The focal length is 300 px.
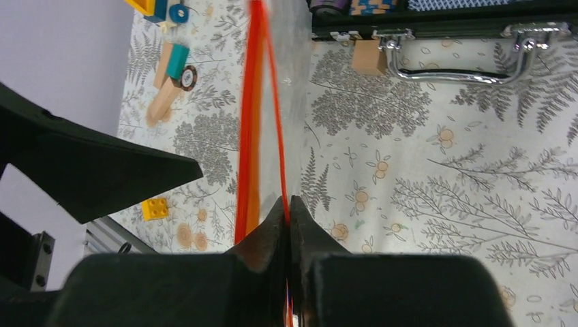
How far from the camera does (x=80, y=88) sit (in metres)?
0.59

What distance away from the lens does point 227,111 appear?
15.90 inches

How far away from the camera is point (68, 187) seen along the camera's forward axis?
0.514ft

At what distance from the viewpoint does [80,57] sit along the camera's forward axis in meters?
0.58

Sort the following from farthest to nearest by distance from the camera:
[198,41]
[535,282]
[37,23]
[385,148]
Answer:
[37,23] > [198,41] > [385,148] > [535,282]

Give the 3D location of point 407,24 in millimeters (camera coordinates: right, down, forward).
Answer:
(93, -114, 234)

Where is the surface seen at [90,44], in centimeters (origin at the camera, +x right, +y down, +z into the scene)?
(-40.9, -24.8, 59.1)

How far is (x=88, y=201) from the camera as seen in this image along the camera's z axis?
0.545ft

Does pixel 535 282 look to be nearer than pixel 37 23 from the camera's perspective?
Yes

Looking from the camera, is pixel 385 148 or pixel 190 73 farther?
pixel 190 73

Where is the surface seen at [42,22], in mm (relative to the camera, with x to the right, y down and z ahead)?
(-449, -261, 525)

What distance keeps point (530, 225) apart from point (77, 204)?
0.30 m

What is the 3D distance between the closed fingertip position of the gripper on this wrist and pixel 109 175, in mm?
102

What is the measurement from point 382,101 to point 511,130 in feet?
0.35

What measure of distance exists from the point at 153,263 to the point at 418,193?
0.26m

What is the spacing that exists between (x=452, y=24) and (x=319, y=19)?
4.65 inches

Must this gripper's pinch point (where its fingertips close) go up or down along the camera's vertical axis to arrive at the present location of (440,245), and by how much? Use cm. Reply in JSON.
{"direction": "down", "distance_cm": 4.9}

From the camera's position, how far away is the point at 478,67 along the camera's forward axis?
0.24 meters

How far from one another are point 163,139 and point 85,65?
0.28m

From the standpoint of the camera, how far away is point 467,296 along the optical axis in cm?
3.1

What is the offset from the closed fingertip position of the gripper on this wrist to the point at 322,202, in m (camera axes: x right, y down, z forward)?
(0.034, 0.020, 0.167)

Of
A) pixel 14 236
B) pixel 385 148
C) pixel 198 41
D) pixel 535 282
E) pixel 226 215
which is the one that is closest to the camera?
pixel 14 236

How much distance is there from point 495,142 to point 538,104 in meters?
0.04

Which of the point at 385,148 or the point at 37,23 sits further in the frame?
the point at 37,23

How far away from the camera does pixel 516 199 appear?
22.1 centimetres

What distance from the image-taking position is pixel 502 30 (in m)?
0.20

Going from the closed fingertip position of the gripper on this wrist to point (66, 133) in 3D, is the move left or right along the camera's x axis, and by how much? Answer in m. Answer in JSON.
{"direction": "left", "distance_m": 0.109}
